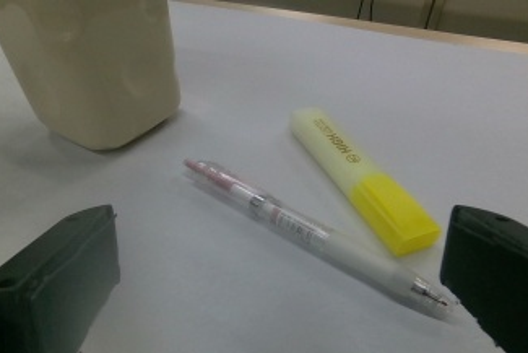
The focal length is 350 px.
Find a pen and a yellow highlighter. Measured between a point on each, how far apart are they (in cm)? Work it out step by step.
Pen: pixel (379, 272), depth ≈ 14.6 cm
Yellow highlighter: pixel (405, 228), depth ≈ 15.5 cm
Gap in the image plane ≈ 2.3 cm
Depth gap = 15.5 - 14.6 = 0.9 cm
Straight-line distance = √(gap in the image plane² + depth gap²) = √(2.3² + 0.9²) = 2.5 cm
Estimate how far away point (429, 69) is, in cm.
30.7
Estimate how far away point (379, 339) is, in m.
0.13
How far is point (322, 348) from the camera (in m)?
0.13
